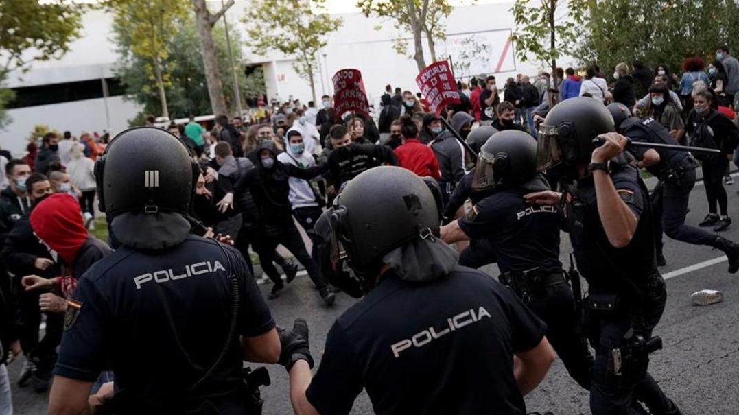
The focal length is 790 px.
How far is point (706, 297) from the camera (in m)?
6.668
